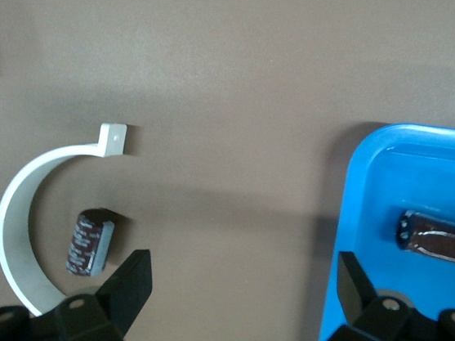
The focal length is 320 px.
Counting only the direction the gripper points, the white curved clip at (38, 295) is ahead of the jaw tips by 3.9 inches.
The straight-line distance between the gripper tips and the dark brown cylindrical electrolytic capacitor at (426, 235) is 5.3 inches.
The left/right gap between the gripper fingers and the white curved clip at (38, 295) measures 7.2 inches left.
